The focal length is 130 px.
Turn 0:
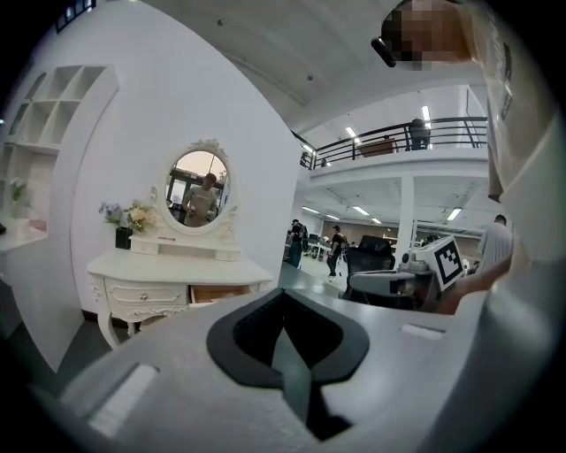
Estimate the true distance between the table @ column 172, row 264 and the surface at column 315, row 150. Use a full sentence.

Taking depth into account, the table @ column 172, row 264 and the surface at column 315, row 150 are 183.0 inches apart.

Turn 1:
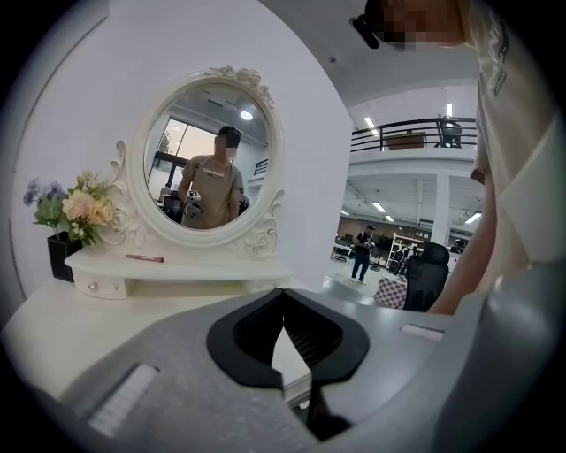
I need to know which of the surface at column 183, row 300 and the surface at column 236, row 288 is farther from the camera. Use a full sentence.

Depth comparison of the surface at column 183, row 300 and the surface at column 236, row 288: the farther is the surface at column 236, row 288.

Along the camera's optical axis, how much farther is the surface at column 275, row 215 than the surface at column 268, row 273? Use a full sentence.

The distance from the camera to the surface at column 275, row 215 exceeds that to the surface at column 268, row 273 by 4.8 inches.

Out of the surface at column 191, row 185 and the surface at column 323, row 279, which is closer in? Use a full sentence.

Between the surface at column 323, row 279 and the surface at column 191, row 185, the nearer to the camera turns out to be the surface at column 191, row 185.

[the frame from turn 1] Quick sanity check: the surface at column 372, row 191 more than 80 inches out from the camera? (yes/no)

yes

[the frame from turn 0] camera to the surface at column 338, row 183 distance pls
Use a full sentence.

The surface at column 338, row 183 sits 132.8 inches from the camera.

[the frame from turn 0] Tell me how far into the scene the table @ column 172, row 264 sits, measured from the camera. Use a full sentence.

In camera coordinates, the table @ column 172, row 264 has a depth of 23.7 inches.

